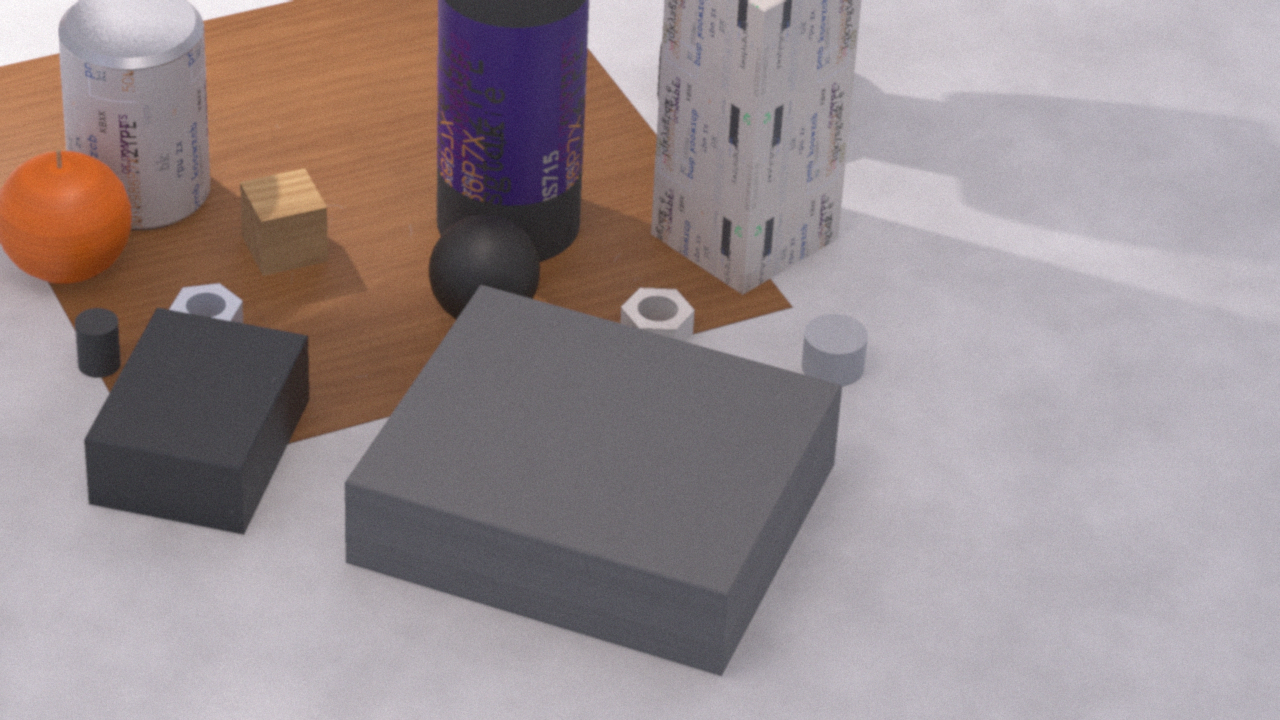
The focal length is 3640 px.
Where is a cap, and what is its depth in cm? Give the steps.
Location: (97, 343)
Opposite edges: (95, 308), (100, 377)
Apparent span = sqrt((100 - 95)^2 + (377 - 308)^2) = 69 px
True span ≈ 3.4 cm
Depth = focal length * true span / apparent span = 3640 * 3.4 / 69 = 179.4 cm
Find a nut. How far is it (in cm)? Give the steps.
Location: (659, 313)
Opposite edges: (627, 301), (693, 319)
Apparent span = sqrt((693 - 627)^2 + (319 - 301)^2) = 68 px
True span ≈ 3.6 cm
Depth = focal length * true span / apparent span = 3640 * 3.6 / 68 = 192.7 cm
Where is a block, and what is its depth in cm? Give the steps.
Location: (284, 222)
Opposite edges: (274, 175), (294, 268)
Apparent span = sqrt((294 - 274)^2 + (268 - 175)^2) = 95 px
True span ≈ 4.9 cm
Depth = focal length * true span / apparent span = 3640 * 4.9 / 95 = 187.7 cm
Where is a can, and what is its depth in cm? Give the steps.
Location: (139, 101)
Opposite edges: (64, 117), (207, 111)
Apparent span = sqrt((207 - 64)^2 + (117 - 111)^2) = 143 px
True span ≈ 7.3 cm
Depth = focal length * true span / apparent span = 3640 * 7.3 / 143 = 185.8 cm
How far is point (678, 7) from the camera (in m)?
1.82
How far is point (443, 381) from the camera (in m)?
1.74
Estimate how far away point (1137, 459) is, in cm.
179.9
